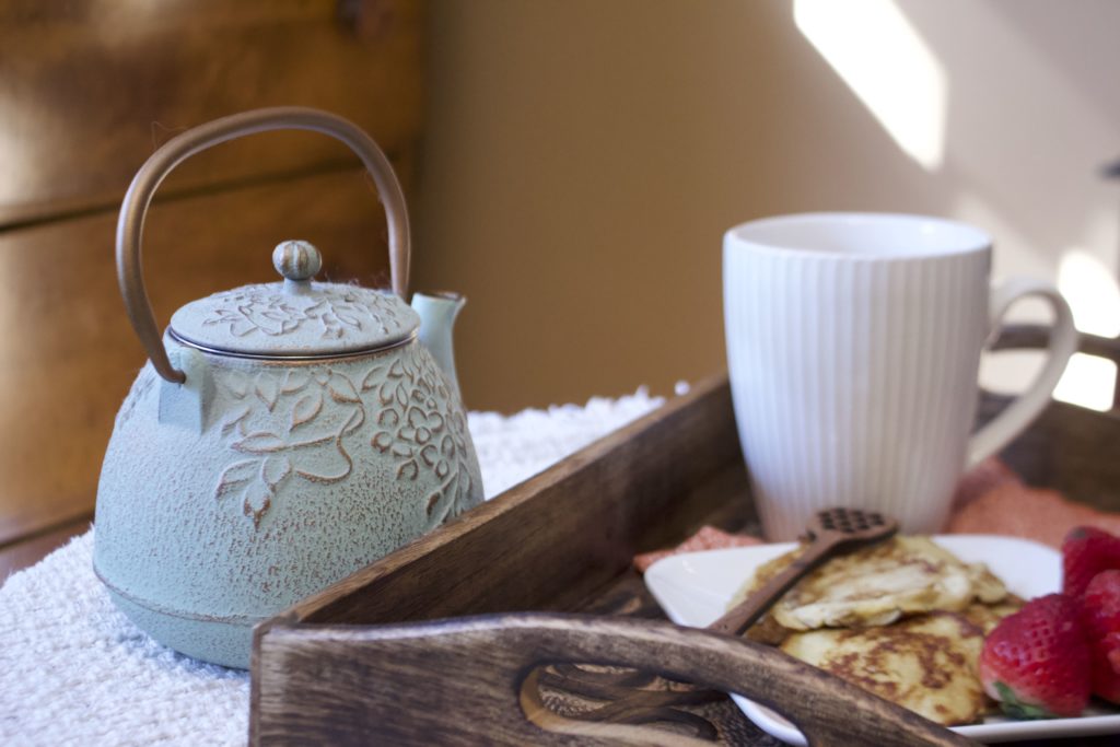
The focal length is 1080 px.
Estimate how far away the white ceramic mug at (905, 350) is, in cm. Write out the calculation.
Edge pixels: (725, 353), (1074, 353)
Real span: about 19.2 cm
Span in the image = 1074 - 725 = 349 px
Depth = focal length * real span / span in the image = 1080 * 19.2 / 349 = 59.4 cm
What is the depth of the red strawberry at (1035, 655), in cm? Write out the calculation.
Edge pixels: (1044, 595), (1044, 718)
Real span: about 4.9 cm
Span in the image = 718 - 595 = 123 px
Depth = focal length * real span / span in the image = 1080 * 4.9 / 123 = 43.0 cm
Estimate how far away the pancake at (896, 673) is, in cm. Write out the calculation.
Edge pixels: (780, 647), (983, 636)
Real span: about 8.7 cm
Span in the image = sqrt((983 - 780)^2 + (647 - 636)^2) = 203 px
Depth = focal length * real span / span in the image = 1080 * 8.7 / 203 = 46.3 cm
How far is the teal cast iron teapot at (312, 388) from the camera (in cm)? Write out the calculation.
Edge pixels: (245, 113), (245, 670)
Real span: about 21.7 cm
Span in the image = 670 - 113 = 557 px
Depth = focal length * real span / span in the image = 1080 * 21.7 / 557 = 42.1 cm
